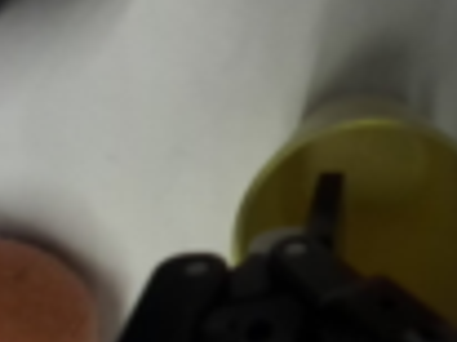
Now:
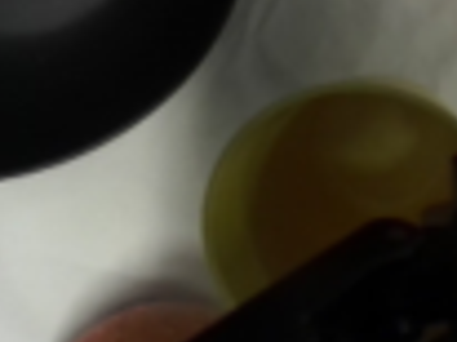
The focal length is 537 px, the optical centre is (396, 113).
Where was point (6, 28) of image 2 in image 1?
out of view
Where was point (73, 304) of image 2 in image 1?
out of view
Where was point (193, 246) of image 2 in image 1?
[51, 190]
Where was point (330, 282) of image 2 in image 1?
on the gripper
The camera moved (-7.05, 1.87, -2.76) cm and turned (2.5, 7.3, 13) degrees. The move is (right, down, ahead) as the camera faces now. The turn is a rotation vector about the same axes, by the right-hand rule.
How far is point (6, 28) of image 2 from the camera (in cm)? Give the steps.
In image 1: out of view, so can't triangulate
Estimated depth ≈ 19.7 cm
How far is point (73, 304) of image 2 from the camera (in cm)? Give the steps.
In image 1: out of view, so can't triangulate
Estimated depth ≈ 21.9 cm
